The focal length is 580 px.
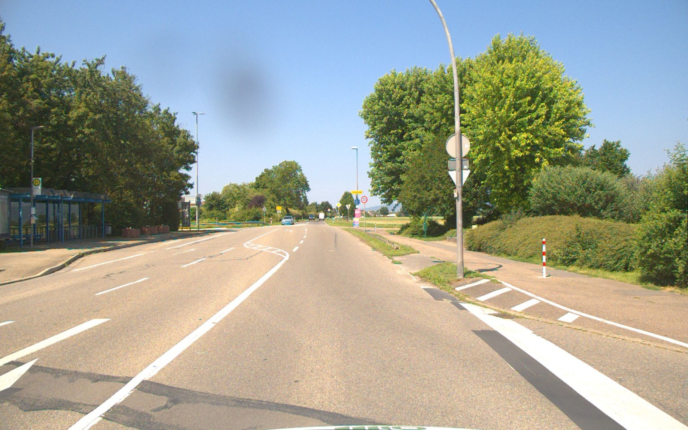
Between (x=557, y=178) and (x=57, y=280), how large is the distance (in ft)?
62.8

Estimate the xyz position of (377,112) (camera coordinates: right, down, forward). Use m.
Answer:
(2.50, -8.41, 51.70)

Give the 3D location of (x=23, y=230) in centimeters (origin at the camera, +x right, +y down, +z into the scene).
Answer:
(-1540, 85, 2728)

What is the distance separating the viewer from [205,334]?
24.3 feet

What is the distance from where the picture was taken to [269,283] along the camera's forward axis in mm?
12977

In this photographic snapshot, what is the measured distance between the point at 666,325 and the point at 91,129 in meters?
31.5

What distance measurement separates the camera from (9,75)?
2501 cm

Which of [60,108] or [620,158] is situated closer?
[60,108]

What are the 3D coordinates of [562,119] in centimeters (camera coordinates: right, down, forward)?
(1316, -540, 3580)

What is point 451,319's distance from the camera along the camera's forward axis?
8935 millimetres

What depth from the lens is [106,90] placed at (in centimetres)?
3605

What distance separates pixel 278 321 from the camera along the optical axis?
8.35 m

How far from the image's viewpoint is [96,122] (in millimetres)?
32932

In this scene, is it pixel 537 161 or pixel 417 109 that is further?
pixel 417 109

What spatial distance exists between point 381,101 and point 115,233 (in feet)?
81.8

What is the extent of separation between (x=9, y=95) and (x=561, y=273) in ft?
79.8

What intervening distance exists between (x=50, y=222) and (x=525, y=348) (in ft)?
108

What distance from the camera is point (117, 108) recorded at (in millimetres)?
38118

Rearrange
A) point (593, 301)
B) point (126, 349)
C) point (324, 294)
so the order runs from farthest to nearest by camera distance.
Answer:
point (324, 294) > point (593, 301) > point (126, 349)

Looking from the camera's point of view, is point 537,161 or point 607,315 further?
point 537,161

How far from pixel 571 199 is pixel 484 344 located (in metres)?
18.4

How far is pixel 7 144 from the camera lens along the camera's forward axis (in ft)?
82.2

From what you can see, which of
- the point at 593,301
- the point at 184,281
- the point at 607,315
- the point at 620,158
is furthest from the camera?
the point at 620,158
